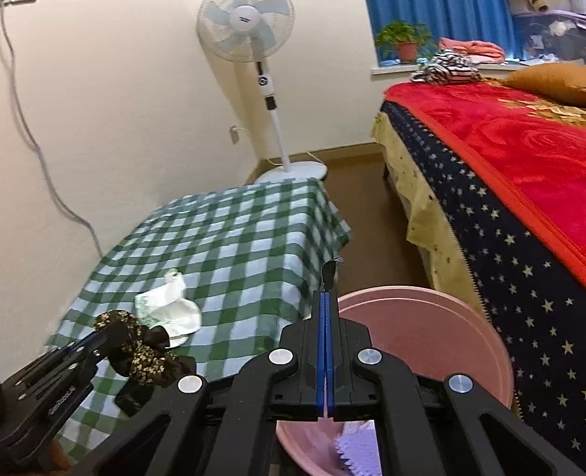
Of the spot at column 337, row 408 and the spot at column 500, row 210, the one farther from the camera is the spot at column 500, row 210.
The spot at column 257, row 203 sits 61.8 cm from the camera.
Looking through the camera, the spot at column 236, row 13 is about 94.7 cm away.
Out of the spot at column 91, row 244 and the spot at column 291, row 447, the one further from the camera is the spot at column 91, row 244.
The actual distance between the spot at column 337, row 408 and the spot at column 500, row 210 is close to 26.5 cm.
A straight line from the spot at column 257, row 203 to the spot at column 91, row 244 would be 40.3 cm long.
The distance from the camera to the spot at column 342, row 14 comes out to 117.6 cm.
